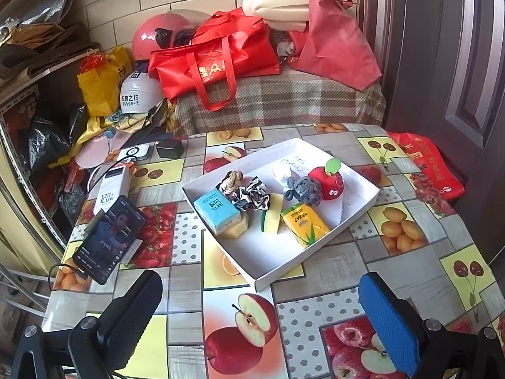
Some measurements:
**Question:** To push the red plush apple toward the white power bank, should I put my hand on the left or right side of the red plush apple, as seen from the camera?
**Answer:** Right

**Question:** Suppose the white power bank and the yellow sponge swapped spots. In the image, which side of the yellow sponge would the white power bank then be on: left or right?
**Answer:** Right

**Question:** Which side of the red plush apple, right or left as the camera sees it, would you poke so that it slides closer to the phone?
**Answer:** Right

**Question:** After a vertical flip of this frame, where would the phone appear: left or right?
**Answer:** Left

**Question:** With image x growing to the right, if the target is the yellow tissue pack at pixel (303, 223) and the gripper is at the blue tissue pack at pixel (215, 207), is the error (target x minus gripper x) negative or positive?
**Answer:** Positive

